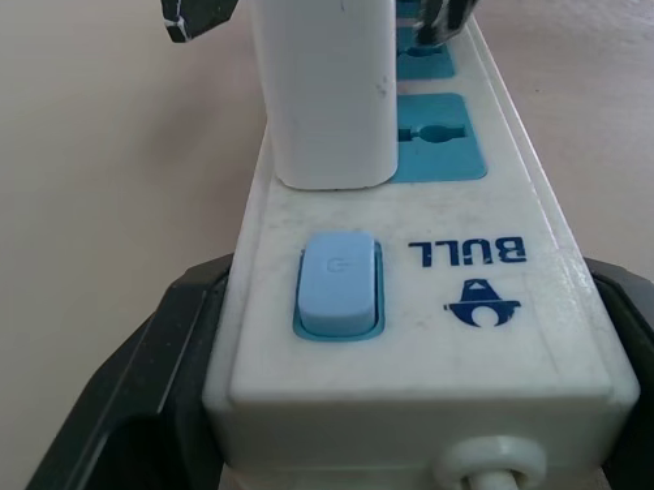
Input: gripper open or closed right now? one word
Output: Open
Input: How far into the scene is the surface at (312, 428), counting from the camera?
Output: ~68 mm.
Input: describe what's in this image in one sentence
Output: A white BULL power strip with teal sockets and a light blue power button sits between black gripper fingers, with a white plug-in block in one of its outlets, on a plain pale surface.
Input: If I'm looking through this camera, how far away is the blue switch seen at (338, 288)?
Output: ~71 mm.
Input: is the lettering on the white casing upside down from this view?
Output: Yes, it's upside down.
